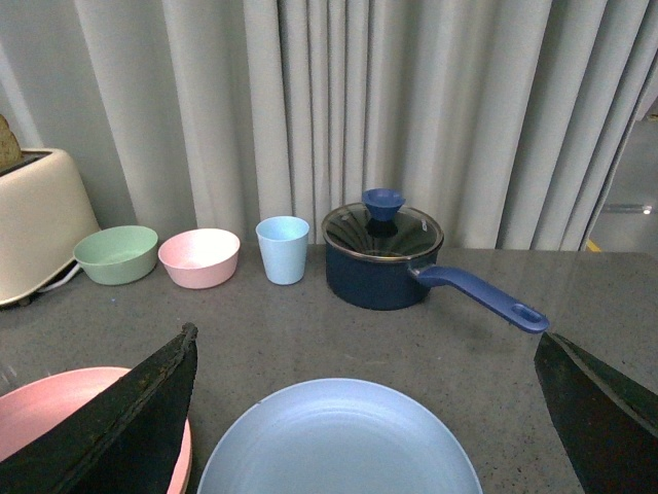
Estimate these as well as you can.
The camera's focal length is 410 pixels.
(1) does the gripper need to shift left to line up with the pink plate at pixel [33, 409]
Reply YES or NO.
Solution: YES.
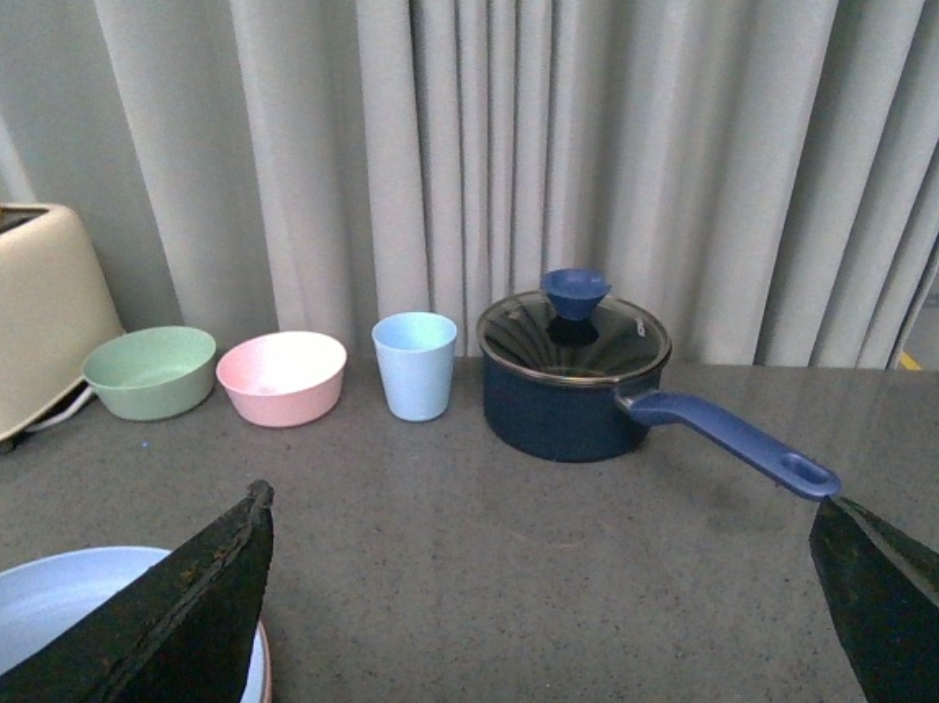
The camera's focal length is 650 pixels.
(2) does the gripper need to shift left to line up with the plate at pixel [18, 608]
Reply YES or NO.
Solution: YES.
